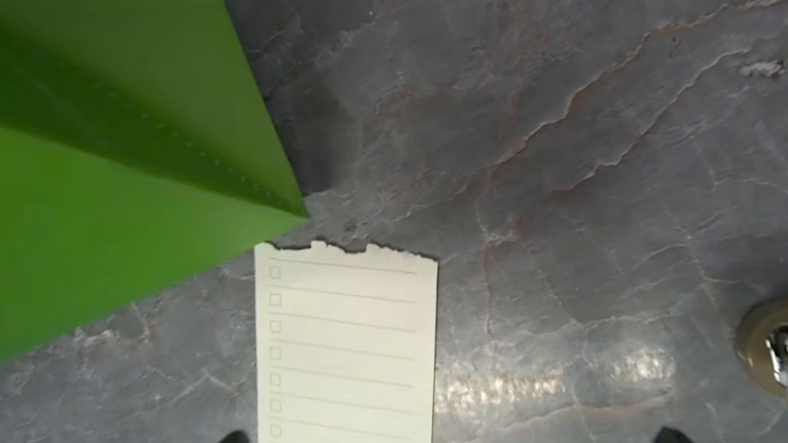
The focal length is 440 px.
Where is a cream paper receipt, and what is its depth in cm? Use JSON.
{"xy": [347, 310], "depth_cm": 16.4}
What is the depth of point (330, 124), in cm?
15.8
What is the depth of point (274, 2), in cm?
15.6
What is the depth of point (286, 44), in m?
0.157
